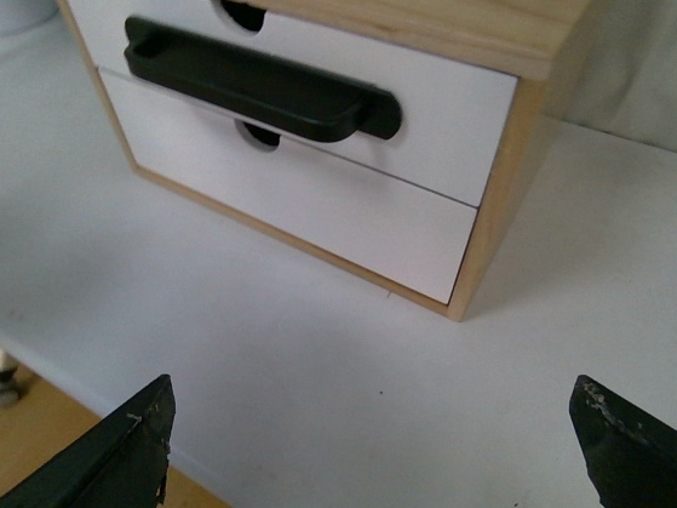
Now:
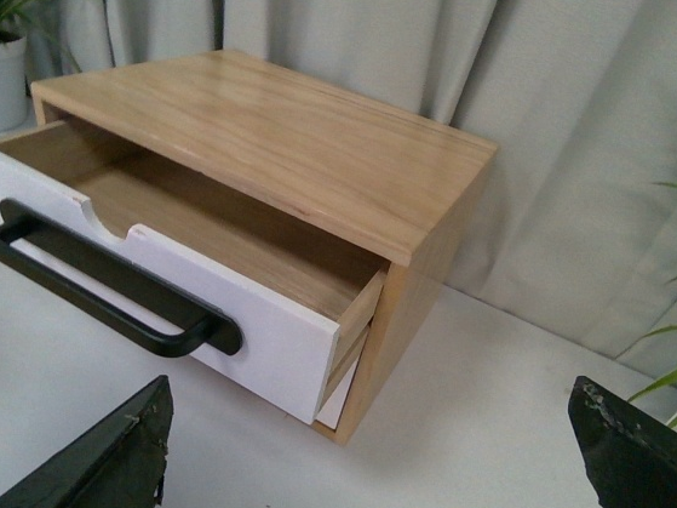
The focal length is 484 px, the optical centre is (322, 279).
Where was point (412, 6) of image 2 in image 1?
out of view
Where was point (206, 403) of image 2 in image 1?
[299, 286]
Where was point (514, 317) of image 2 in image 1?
[656, 148]
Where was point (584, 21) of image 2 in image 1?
out of view
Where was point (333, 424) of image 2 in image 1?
[445, 298]
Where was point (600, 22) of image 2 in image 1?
out of view
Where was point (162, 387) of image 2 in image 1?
on the gripper
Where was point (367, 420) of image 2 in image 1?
[483, 288]
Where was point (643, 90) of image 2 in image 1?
out of view
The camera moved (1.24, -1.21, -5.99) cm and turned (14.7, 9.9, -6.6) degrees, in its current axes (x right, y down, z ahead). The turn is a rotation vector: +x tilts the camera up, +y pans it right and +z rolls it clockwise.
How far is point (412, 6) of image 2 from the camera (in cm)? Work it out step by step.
In image 1: out of view, so can't triangulate
Depth ~ 47.7 cm
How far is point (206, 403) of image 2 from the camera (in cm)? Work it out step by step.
In image 1: (299, 286)
Lens distortion: small
Without the rotation = (299, 286) rotated by (-14.7, -9.9, 6.6) degrees = (203, 407)
Disparity in y = 407 - 403 = 4 px, too small to triangulate
Depth ~ 42.8 cm
